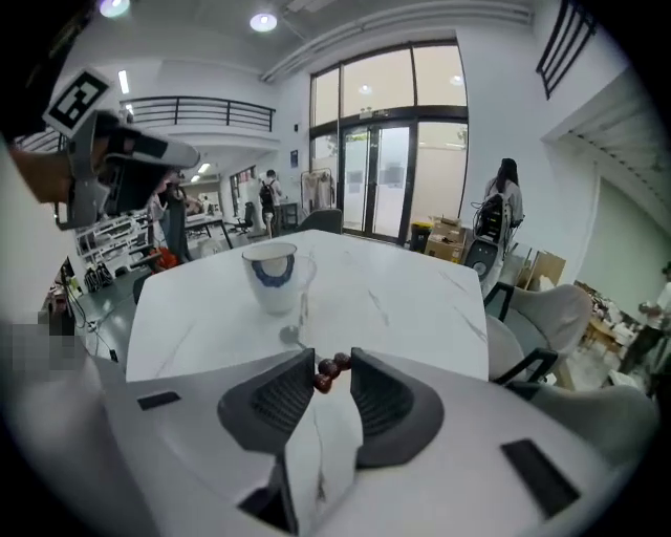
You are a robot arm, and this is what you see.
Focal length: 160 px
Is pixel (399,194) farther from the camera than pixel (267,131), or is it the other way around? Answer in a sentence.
Measured from the camera, the farther of pixel (399,194) and pixel (267,131) is pixel (267,131).
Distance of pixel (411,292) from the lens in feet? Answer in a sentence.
The camera sees pixel (411,292) at a depth of 1.0 ft.
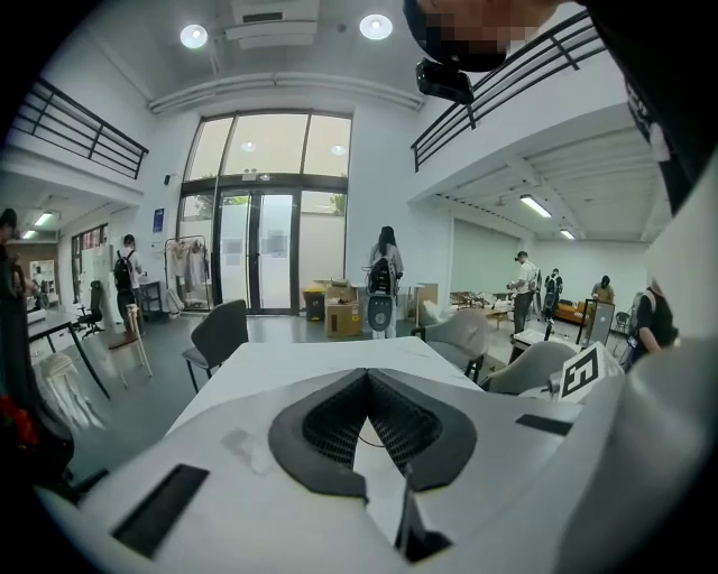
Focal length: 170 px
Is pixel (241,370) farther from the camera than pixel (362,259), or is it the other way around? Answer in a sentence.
Measured from the camera, the farther of pixel (241,370) and pixel (362,259) is pixel (362,259).
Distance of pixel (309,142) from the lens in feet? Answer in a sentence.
The camera sees pixel (309,142) at a depth of 8.7 ft.
